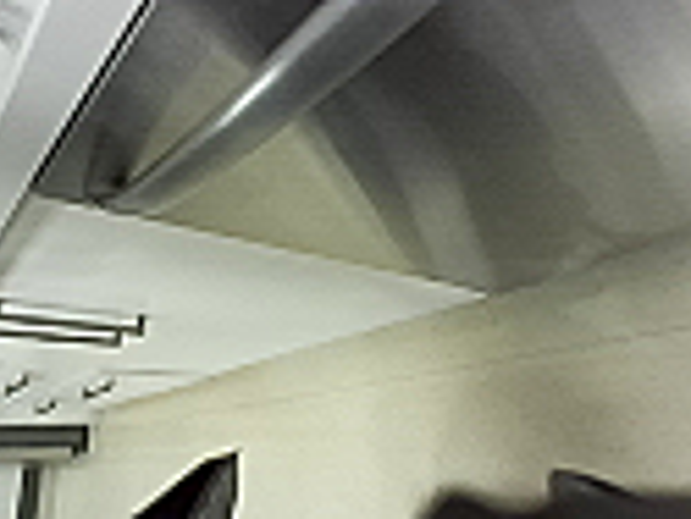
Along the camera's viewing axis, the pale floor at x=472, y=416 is 97 centimetres out.
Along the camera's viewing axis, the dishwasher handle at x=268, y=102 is 23 centimetres out.
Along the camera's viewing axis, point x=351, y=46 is 20 centimetres out.
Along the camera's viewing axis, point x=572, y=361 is 86 centimetres out.
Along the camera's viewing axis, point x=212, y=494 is 11 centimetres out.
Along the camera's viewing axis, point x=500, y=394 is 94 centimetres out.
